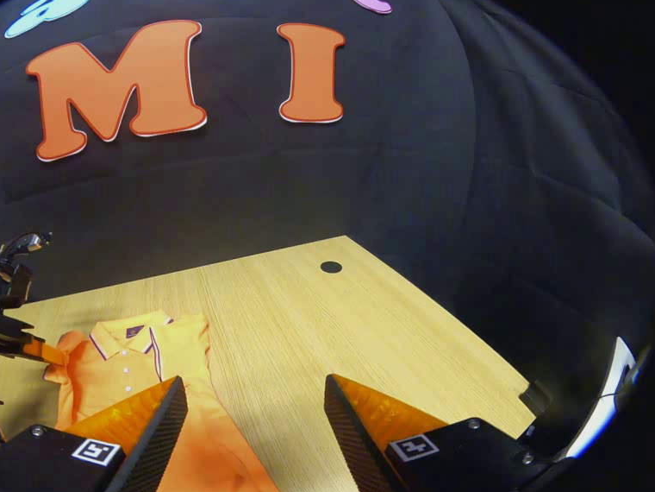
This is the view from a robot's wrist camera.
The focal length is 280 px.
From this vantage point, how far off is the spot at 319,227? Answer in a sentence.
The depth of the spot at 319,227 is 77 cm.
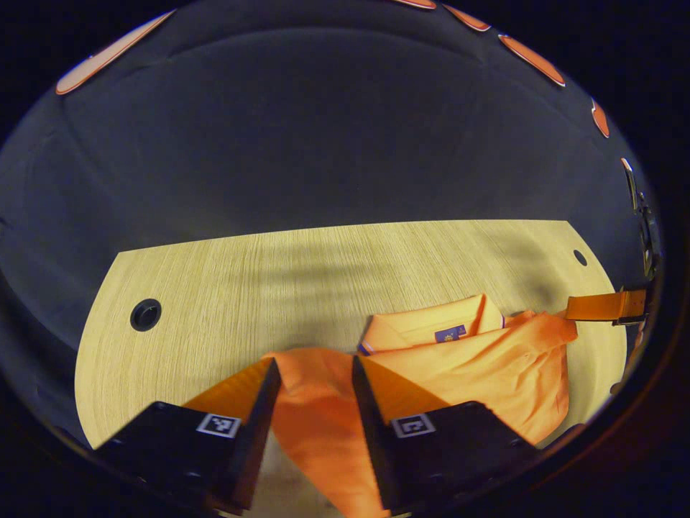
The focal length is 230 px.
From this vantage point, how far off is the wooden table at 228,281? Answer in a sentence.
The depth of the wooden table at 228,281 is 28 cm.
